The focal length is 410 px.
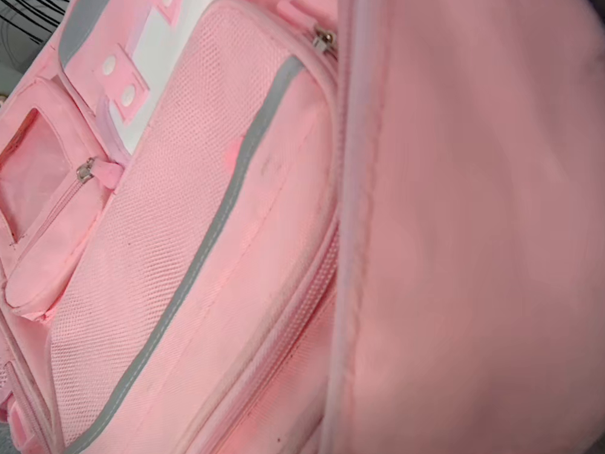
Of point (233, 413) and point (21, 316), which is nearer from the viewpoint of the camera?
point (233, 413)

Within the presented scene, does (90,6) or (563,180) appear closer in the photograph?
(563,180)

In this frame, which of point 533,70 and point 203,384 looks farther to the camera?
point 203,384

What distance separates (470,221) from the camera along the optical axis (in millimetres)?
77

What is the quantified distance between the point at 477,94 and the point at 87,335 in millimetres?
176

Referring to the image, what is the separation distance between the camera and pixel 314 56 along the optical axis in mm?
128

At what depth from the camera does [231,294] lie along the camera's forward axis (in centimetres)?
12.8

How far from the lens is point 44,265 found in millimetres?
213

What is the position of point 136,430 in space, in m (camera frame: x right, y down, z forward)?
(-0.063, 0.072, 0.147)

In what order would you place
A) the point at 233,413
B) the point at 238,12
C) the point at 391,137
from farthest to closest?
the point at 238,12, the point at 233,413, the point at 391,137

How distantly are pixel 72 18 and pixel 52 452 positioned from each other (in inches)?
8.46

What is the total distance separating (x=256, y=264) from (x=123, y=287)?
75mm

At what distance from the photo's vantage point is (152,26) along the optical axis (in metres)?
0.20

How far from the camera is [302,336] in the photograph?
118mm

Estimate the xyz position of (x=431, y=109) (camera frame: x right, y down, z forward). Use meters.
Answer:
(0.024, -0.020, 0.078)

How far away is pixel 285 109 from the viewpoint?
0.416 ft

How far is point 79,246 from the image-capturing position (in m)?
0.20

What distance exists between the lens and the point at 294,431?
113mm

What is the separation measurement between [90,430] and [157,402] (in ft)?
0.16

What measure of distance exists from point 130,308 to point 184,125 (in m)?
0.07

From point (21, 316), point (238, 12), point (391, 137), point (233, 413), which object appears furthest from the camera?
point (21, 316)

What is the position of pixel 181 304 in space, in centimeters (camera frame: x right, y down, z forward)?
(-4.3, 2.6, 14.2)

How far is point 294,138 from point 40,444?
198mm
